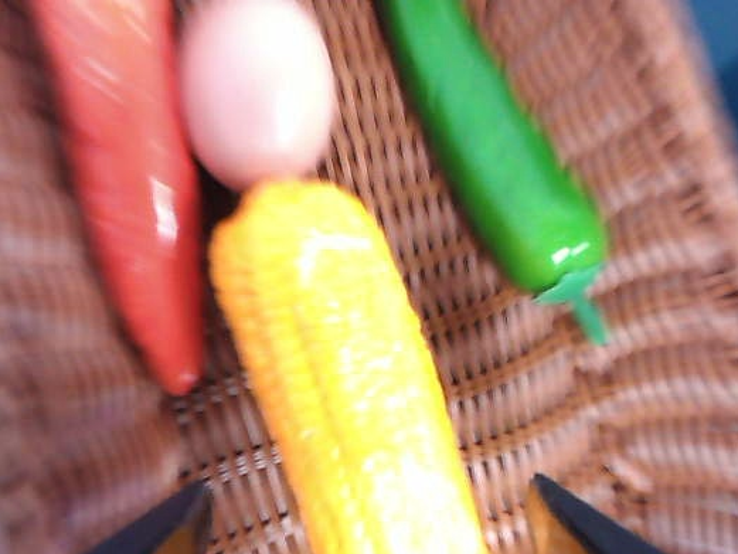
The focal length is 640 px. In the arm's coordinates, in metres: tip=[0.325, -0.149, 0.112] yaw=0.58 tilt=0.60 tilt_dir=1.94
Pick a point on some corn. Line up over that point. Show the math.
Corn: at (354, 441)
Going straight down, the gripper lands at: (358, 493)
Gap right in the image: about -0.001 m
Gap up in the image: about 0.011 m
Image right, in the arm's axes = (cos(yaw), sin(yaw)) = (cos(0.58), sin(0.58)) = (0.836, 0.548)
Image up, in the arm's axes = (-sin(yaw), cos(yaw)) = (-0.548, 0.836)
Move = gap right * image right + gap up * image up = -0.001 * (0.836, 0.548) + 0.011 * (-0.548, 0.836) = (-0.007, 0.009) m
New position = tip + move = (0.325, -0.149) + (-0.007, 0.009) = (0.318, -0.140) m
Length of the move = sqrt((-0.007)^2 + 0.009^2) = 0.011 m
Lined up already (within 0.02 m)? 0.011 < 0.02, so yes
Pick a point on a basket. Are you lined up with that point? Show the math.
Basket: at (643, 425)
Going straight down, the gripper lands at: (358, 493)
Gap right in the image: about 0.093 m
Gap up in the image: about 0.020 m
Image right, in the arm's axes = (cos(yaw), sin(yaw)) = (cos(0.58), sin(0.58)) = (0.836, 0.548)
Image up, in the arm's axes = (-sin(yaw), cos(yaw)) = (-0.548, 0.836)
Move = gap right * image right + gap up * image up = 0.093 * (0.836, 0.548) + 0.020 * (-0.548, 0.836) = (0.067, 0.068) m
New position = tip + move = (0.325, -0.149) + (0.067, 0.068) = (0.392, -0.081) m
Length of the move = sqrt(0.067^2 + 0.068^2) = 0.095 m
Lined up (within 0.02 m)? 0.095 >= 0.02, so no
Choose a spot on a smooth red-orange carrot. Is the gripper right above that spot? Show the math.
Smooth red-orange carrot: at (129, 184)
Going straight down, the gripper lands at: (358, 493)
Gap right in the image: about -0.059 m
Gap up in the image: about 0.079 m
Image right, in the arm's axes = (cos(yaw), sin(yaw)) = (cos(0.58), sin(0.58)) = (0.836, 0.548)
Image up, in the arm's axes = (-sin(yaw), cos(yaw)) = (-0.548, 0.836)
Move = gap right * image right + gap up * image up = -0.059 * (0.836, 0.548) + 0.079 * (-0.548, 0.836) = (-0.093, 0.034) m
New position = tip + move = (0.325, -0.149) + (-0.093, 0.034) = (0.232, -0.115) m
Length of the move = sqrt((-0.093)^2 + 0.034^2) = 0.099 m
Lined up (within 0.02 m)? 0.099 >= 0.02, so no
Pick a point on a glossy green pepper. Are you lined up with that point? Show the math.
Glossy green pepper: at (496, 149)
Going straight down, the gripper lands at: (358, 493)
Gap right in the image: about 0.042 m
Gap up in the image: about 0.098 m
Image right, in the arm's axes = (cos(yaw), sin(yaw)) = (cos(0.58), sin(0.58)) = (0.836, 0.548)
Image up, in the arm's axes = (-sin(yaw), cos(yaw)) = (-0.548, 0.836)
Move = gap right * image right + gap up * image up = 0.042 * (0.836, 0.548) + 0.098 * (-0.548, 0.836) = (-0.019, 0.105) m
New position = tip + move = (0.325, -0.149) + (-0.019, 0.105) = (0.306, -0.044) m
Length of the move = sqrt((-0.019)^2 + 0.105^2) = 0.107 m
Lined up (within 0.02 m)? 0.107 >= 0.02, so no
